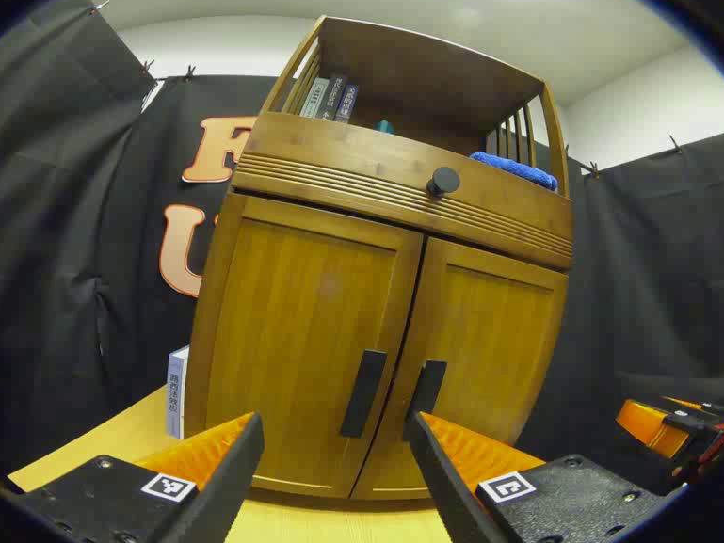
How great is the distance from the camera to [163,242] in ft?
2.823

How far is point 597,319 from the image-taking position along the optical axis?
39.92 inches

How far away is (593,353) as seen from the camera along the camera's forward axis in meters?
1.009

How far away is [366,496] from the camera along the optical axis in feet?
1.256

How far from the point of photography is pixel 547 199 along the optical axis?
0.414 m

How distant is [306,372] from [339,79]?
28.13 inches

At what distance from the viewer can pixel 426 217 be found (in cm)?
38.8

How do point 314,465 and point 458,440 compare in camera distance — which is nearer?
point 458,440

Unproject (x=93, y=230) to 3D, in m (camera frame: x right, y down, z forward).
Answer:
(-0.894, -0.157, 0.703)

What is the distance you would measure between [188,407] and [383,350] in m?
0.292

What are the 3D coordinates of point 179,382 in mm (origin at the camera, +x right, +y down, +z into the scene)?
(-392, 278, 526)

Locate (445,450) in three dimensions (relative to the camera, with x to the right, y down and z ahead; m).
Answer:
(0.038, 0.088, 0.106)

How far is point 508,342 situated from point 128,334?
114.1 cm

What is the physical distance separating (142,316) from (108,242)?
328 millimetres

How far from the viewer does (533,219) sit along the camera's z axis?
40.7 centimetres

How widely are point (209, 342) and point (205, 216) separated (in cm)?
69.2

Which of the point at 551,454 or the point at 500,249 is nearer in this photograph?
the point at 500,249

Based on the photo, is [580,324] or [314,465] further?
[580,324]

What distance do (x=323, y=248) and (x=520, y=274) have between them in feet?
0.939

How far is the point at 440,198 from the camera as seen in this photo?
0.391 m

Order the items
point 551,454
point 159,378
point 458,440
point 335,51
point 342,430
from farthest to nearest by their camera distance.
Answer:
1. point 551,454
2. point 159,378
3. point 335,51
4. point 342,430
5. point 458,440

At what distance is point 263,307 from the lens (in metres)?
0.363

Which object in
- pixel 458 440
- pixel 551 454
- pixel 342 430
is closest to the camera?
pixel 458 440
